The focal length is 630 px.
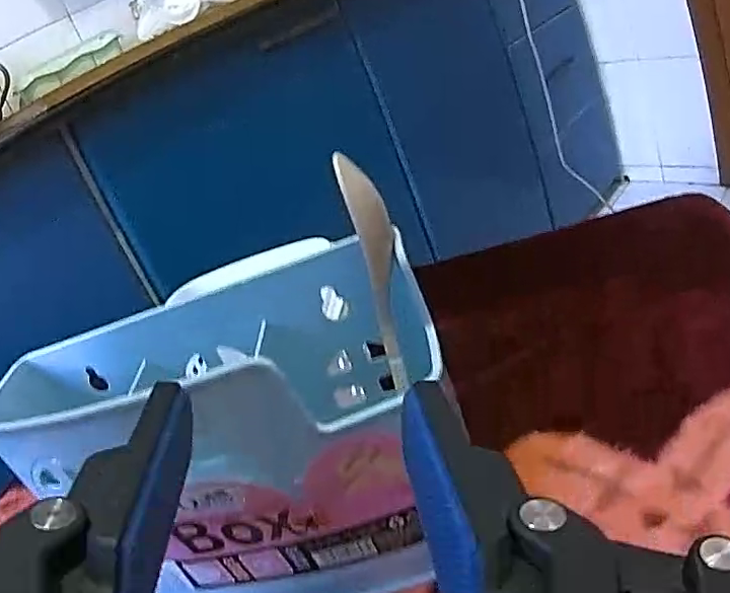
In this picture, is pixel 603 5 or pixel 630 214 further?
pixel 603 5

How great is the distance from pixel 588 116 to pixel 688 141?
0.937 feet

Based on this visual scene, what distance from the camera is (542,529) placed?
0.080m

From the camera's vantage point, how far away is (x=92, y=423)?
0.207 m

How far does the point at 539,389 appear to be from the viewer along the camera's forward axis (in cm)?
33.3

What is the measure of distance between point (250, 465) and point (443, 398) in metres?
0.121

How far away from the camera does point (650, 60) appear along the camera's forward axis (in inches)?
52.92

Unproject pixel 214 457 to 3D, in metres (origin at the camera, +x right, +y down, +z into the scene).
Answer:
(-0.052, 0.058, 0.213)

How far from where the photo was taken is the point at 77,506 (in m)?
0.078

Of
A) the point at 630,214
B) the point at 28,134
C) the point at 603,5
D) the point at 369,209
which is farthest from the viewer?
the point at 603,5

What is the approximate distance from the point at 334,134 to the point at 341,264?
2.308 ft

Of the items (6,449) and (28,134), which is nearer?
(6,449)

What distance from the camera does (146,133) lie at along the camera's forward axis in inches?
28.16

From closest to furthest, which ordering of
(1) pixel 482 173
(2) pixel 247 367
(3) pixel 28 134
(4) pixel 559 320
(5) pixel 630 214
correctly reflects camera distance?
(2) pixel 247 367 < (4) pixel 559 320 < (5) pixel 630 214 < (3) pixel 28 134 < (1) pixel 482 173

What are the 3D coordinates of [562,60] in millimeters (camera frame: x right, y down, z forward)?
(471, -535, 1323)

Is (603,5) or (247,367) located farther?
(603,5)

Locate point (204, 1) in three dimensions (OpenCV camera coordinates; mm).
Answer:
(-274, -515, 974)

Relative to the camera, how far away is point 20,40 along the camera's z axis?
99.5cm

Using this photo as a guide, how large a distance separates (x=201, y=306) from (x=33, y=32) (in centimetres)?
107.7

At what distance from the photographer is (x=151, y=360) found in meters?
0.268

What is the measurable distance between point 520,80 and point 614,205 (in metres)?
0.484

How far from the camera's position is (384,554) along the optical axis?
24.7cm

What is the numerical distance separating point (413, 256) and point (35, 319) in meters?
0.627
